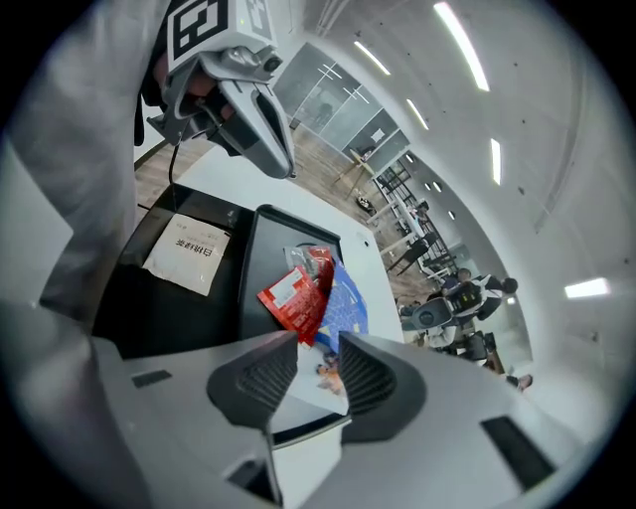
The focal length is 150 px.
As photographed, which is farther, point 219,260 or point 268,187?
point 268,187

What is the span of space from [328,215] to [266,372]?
412 mm

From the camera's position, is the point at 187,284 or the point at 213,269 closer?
the point at 187,284

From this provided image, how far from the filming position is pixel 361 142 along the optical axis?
13.121ft

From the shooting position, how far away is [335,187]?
2.687m

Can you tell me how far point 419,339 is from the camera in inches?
79.99

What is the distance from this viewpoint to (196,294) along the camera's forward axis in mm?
132

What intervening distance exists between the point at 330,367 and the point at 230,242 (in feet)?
0.636

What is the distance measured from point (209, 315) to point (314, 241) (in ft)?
0.531

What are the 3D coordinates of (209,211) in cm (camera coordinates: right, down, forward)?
(-14.6, -6.1, 16.7)

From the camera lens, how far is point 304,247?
19.7 centimetres

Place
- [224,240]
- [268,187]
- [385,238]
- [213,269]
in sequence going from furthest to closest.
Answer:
[385,238] → [268,187] → [224,240] → [213,269]

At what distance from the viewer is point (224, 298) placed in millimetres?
151

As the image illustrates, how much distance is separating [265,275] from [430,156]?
5.879 metres

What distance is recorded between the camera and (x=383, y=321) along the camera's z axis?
0.347 m

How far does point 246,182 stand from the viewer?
0.934 feet

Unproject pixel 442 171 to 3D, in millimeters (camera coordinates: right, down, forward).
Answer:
(3657, -2556, 3357)

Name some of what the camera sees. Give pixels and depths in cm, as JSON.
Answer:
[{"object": "small white printed packet", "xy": [323, 378], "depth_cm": 11.0}, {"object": "red packets", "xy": [294, 292], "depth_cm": 14.5}]
